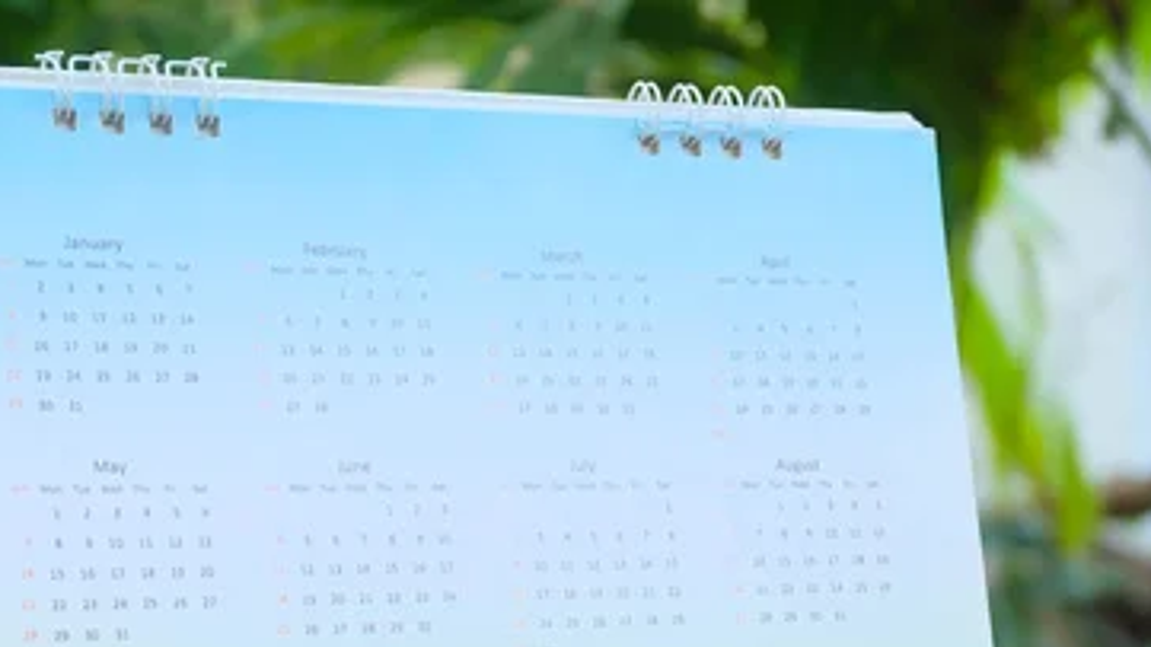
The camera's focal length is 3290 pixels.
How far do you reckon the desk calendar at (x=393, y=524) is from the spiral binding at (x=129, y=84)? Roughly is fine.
Around 9 centimeters, point to point.
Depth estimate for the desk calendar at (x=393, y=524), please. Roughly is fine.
It's about 56 centimeters away.
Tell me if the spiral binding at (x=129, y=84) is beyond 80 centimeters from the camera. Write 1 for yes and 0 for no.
0
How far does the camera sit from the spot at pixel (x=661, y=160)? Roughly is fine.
I'd estimate 59 centimeters.
